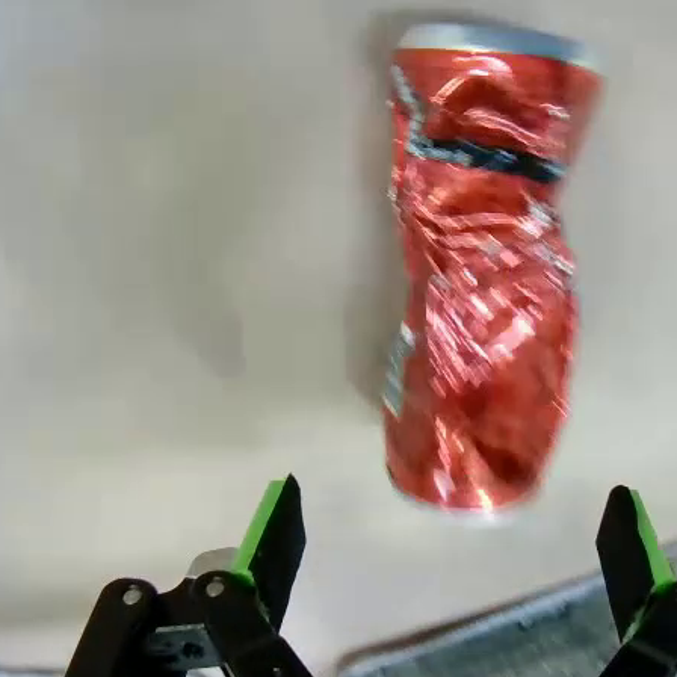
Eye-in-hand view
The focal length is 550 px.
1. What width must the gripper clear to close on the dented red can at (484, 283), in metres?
Maybe 0.041 m.
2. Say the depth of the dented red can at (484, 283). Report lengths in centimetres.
The dented red can at (484, 283) sits about 12.2 cm away.
